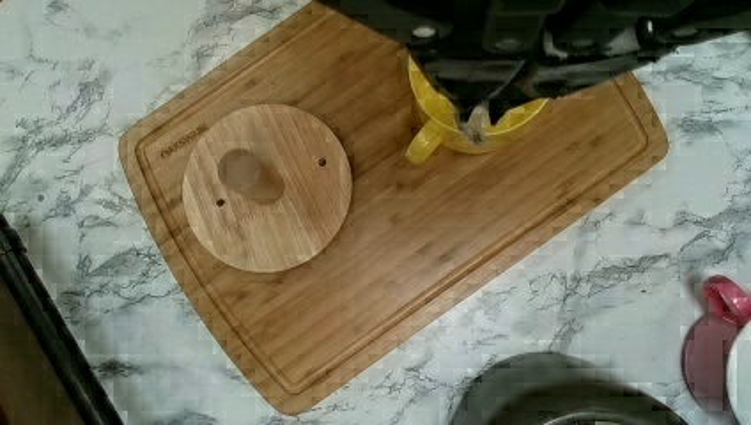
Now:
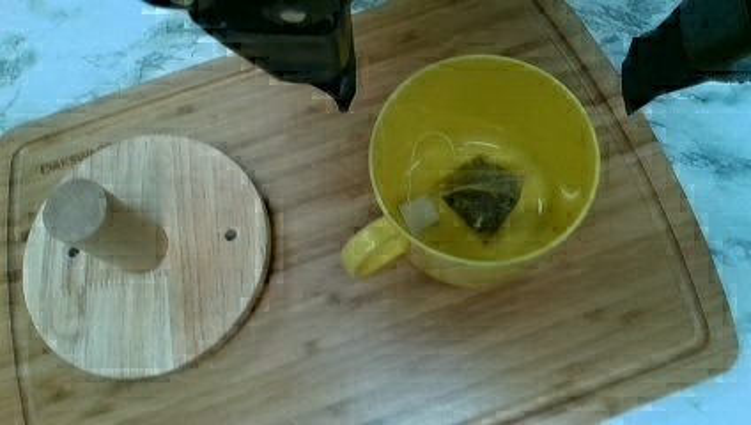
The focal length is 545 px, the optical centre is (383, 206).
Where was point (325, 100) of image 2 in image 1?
[350, 48]
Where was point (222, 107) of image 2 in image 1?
[275, 74]
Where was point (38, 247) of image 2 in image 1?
[192, 205]
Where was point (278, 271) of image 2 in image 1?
[357, 178]
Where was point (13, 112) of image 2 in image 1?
[111, 120]
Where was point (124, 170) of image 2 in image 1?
[232, 139]
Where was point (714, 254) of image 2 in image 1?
[643, 84]
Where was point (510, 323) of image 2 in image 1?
[520, 167]
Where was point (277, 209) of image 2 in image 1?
[341, 137]
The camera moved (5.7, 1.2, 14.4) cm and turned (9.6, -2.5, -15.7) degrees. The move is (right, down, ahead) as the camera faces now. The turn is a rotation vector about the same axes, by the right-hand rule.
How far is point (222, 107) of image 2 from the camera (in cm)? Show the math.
In image 1: (275, 74)
Lens distortion: small
Without the rotation = (275, 74) rotated by (-9.6, 2.5, 15.7) degrees = (328, 147)
Disparity in x = 328 - 222 = 106 px
Pixels from centre = 328 - 383 = -55 px
Depth = (focal length * move right - pixels from centre * move ahead) / disparity = (545 * 5.7 - (-55) * 14.4) / 106 = (3106.5 - (-792)) / 106 = 3898.5 / 106 = 36.8 cm
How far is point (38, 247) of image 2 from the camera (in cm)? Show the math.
In image 1: (192, 205)
Lens distortion: small
Without the rotation = (192, 205) rotated by (-9.6, 2.5, 15.7) degrees = (212, 247)
Disparity in x = 212 - 38 = 174 px
Pixels from centre = 212 - 383 = -171 px
Depth = (focal length * move right - pixels from centre * move ahead) / disparity = (545 * 5.7 - (-171) * 14.4) / 174 = (3106.5 - (-2462.4)) / 174 = 5568.9 / 174 = 32.0 cm
